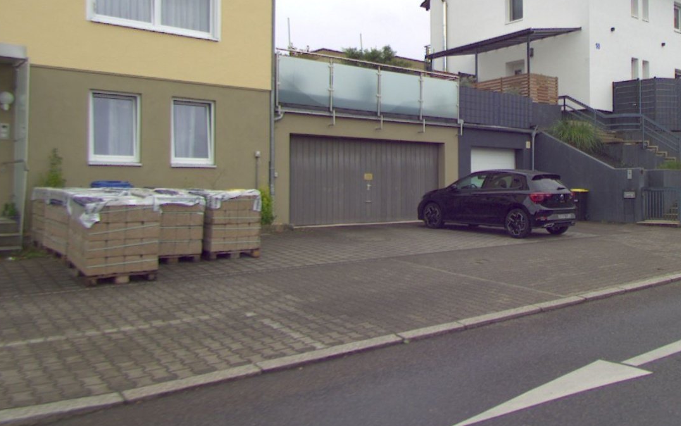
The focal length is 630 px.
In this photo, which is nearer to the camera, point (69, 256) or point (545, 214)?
point (69, 256)

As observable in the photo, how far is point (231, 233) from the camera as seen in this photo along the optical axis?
10.0 meters

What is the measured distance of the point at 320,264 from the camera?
948 cm

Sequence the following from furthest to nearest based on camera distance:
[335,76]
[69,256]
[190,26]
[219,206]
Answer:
[335,76] → [190,26] → [219,206] → [69,256]

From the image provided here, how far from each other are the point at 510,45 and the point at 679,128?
7244 millimetres

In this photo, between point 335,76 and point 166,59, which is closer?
point 166,59

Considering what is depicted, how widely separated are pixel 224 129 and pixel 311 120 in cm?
220

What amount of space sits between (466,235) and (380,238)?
198 centimetres

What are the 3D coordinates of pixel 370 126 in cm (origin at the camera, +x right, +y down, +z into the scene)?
(80, -215, 1623)

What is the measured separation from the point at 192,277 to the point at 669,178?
14.8m

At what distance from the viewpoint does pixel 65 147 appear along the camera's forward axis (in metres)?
12.4

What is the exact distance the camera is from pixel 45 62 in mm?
12174

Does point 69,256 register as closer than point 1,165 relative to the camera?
Yes

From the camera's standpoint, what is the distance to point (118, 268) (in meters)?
8.28

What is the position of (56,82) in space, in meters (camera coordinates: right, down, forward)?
(-5.12, -2.32, 12.30)

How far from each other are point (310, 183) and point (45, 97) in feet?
19.3

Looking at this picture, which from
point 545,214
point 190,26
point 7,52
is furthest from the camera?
point 190,26

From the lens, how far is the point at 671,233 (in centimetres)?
1361

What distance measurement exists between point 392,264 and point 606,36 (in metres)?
16.5

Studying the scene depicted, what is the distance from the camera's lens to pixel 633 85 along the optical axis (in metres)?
21.2

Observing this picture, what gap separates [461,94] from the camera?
1812cm

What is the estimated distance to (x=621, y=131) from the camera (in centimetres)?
2030

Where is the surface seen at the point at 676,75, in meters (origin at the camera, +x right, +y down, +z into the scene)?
(14.06, -5.51, 24.33)
